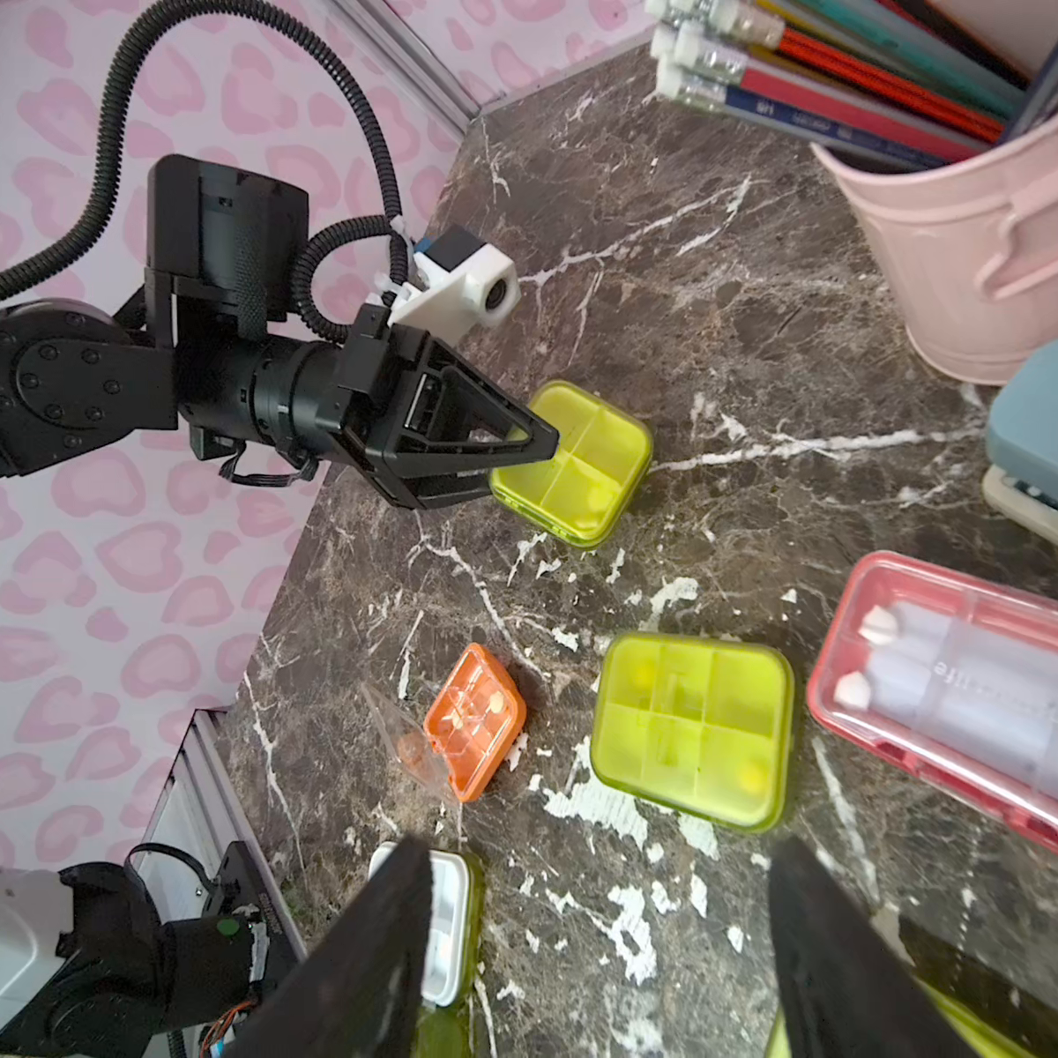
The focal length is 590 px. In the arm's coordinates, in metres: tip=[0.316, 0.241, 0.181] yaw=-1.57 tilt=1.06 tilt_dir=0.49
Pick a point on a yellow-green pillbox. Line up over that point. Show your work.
Yellow-green pillbox: pixel (590, 474)
Spot straight below the gripper: (902, 842)
Error right in the image: about -0.109 m
Error up in the image: about 0.159 m
Image right, in the arm's axes = (cos(yaw), sin(yaw)) = (cos(-1.57), sin(-1.57)) = (0.001, -1.000)
Image up, in the arm's axes = (-sin(yaw), cos(yaw)) = (1.000, 0.001)
Move = error right * image right + error up * image up = -0.109 * (0.001, -1.000) + 0.159 * (1.000, 0.001) = (0.159, 0.109) m
New position = tip + move = (0.316, 0.241) + (0.159, 0.109) = (0.475, 0.350) m
Distance to move = sqrt(0.159^2 + 0.109^2) = 0.193 m
Lined up before moving (within 0.02 m)? 0.193 >= 0.02, so no
